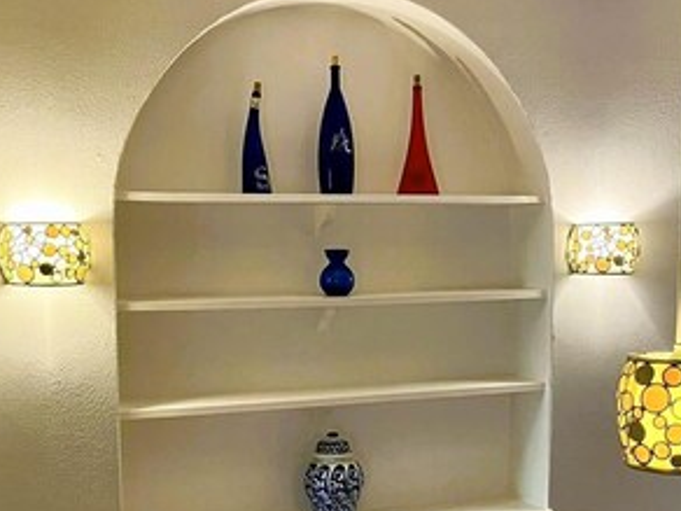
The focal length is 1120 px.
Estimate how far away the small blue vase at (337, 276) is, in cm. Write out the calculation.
Endpoints: (337, 247), (337, 297)
Actual size ≈ 15.8 cm
Size in the image = 297 − 247 = 50 px
Depth = focal length × actual size ÷ size in the image = 1120 × 15.8 ÷ 50 = 353.9 cm
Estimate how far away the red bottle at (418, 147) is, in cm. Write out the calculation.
Endpoints: (418, 75), (418, 195)
Actual size ≈ 38.9 cm
Size in the image = 195 − 75 = 120 px
Depth = focal length × actual size ÷ size in the image = 1120 × 38.9 ÷ 120 = 363.1 cm
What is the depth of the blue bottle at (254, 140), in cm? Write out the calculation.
Endpoints: (253, 82), (263, 194)
Actual size ≈ 34.3 cm
Size in the image = √((263 − 253)² + (194 − 82)²) = 112 px
Depth = focal length × actual size ÷ size in the image = 1120 × 34.3 ÷ 112 = 343.0 cm
